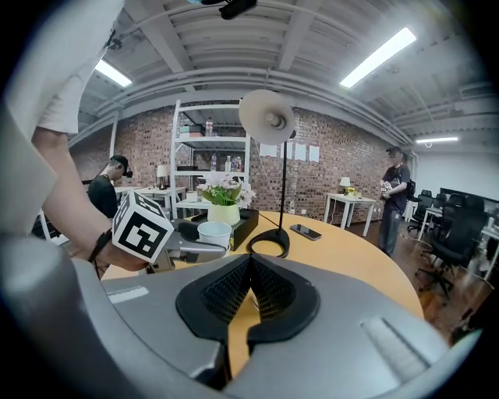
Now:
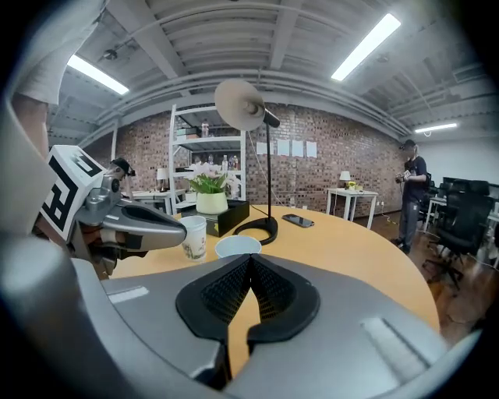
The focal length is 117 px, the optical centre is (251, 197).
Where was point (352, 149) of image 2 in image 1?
[353, 155]
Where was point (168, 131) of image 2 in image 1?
[169, 126]
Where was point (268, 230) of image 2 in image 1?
[280, 243]
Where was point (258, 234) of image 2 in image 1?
[271, 247]
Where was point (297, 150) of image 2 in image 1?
[300, 153]
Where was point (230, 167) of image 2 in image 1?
[233, 169]
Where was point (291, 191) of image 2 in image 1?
[292, 194]
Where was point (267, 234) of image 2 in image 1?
[280, 249]
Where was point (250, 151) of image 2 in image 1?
[253, 152]
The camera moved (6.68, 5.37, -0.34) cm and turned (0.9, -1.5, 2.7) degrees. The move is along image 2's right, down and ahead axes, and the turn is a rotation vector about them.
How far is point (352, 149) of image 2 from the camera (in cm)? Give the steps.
Match in image 1: (353, 155)
Lens distortion: too large to triangulate
Depth: about 192.1 cm
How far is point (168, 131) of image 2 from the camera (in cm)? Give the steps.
Match in image 1: (169, 126)
Lens distortion: too large to triangulate
Depth: about 177.8 cm
